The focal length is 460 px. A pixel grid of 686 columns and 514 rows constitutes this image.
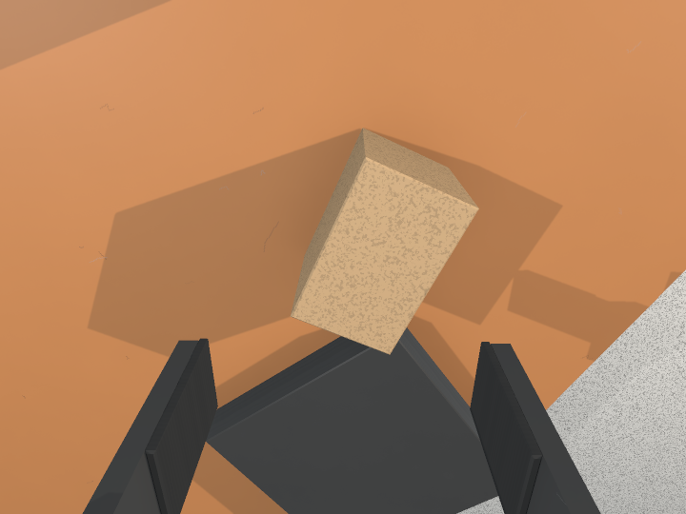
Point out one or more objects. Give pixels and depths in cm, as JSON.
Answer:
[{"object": "box", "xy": [380, 243], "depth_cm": 19.5}]

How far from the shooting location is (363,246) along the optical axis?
196mm

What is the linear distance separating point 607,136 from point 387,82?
0.121 m

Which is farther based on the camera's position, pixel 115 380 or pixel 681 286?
pixel 681 286

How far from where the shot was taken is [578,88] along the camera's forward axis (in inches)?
9.14

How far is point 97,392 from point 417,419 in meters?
0.226

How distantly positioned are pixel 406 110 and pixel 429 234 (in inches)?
3.20

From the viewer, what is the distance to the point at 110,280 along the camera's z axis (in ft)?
0.940

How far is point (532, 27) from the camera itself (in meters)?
0.221

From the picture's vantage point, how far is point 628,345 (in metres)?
1.304

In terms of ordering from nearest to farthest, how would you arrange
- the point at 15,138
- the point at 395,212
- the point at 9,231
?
the point at 395,212
the point at 15,138
the point at 9,231

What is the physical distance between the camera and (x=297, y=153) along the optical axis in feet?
0.819

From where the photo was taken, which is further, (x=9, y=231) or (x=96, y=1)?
(x=9, y=231)

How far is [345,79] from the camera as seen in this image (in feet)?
0.764

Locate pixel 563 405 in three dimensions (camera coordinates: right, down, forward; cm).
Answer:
(68.1, 46.0, 140.5)

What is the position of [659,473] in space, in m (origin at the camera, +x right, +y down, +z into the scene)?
(1.058, 0.724, 1.519)

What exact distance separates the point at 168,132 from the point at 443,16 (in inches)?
6.05

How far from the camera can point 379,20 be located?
0.725 feet
